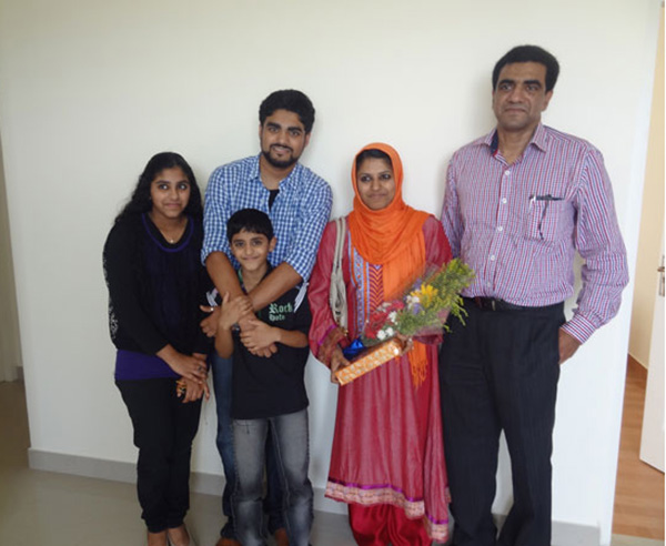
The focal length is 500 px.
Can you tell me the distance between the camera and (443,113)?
84.0 inches

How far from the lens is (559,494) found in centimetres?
224

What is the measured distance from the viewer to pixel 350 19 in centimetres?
215

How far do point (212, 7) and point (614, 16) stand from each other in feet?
5.57

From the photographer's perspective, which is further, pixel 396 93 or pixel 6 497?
pixel 6 497

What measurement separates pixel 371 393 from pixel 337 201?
89 cm

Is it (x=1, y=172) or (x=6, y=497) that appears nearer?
(x=6, y=497)

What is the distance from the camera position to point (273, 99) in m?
1.96

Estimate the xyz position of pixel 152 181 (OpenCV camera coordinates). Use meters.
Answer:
(-0.71, -0.36, 1.96)

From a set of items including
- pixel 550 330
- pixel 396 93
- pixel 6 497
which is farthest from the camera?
pixel 6 497

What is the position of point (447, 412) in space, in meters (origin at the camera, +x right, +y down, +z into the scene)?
(0.45, 0.55, 1.95)

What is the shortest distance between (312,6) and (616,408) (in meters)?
2.20

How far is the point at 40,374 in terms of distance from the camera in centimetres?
280

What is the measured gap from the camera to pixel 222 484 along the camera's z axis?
8.49 feet

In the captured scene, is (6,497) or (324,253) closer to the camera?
(324,253)

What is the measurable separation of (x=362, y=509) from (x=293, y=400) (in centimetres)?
66

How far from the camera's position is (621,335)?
210 centimetres

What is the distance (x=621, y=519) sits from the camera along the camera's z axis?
7.85 ft

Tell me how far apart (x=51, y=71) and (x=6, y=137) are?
0.44 metres

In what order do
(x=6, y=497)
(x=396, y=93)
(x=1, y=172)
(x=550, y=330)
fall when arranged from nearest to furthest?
(x=550, y=330)
(x=396, y=93)
(x=6, y=497)
(x=1, y=172)

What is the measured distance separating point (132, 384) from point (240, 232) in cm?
75

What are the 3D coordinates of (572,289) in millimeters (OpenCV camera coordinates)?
(874, 59, 1816)

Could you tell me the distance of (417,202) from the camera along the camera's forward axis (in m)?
2.23
